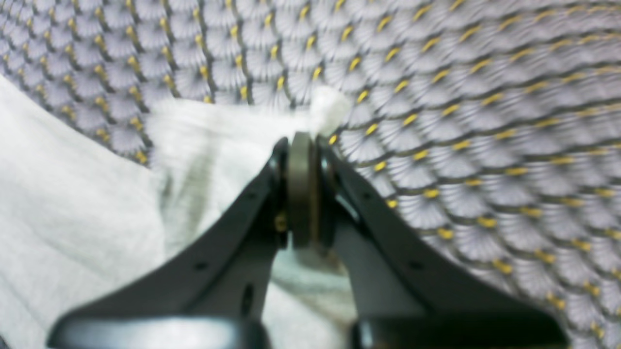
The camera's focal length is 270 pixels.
the surface at [69, 188] observed depth: 7.0 inches
camera-to-surface at [452, 164] distance: 6.4 inches
the surface at [206, 39] depth (from camera): 7.5 inches
the surface at [222, 132] distance to camera: 7.0 inches
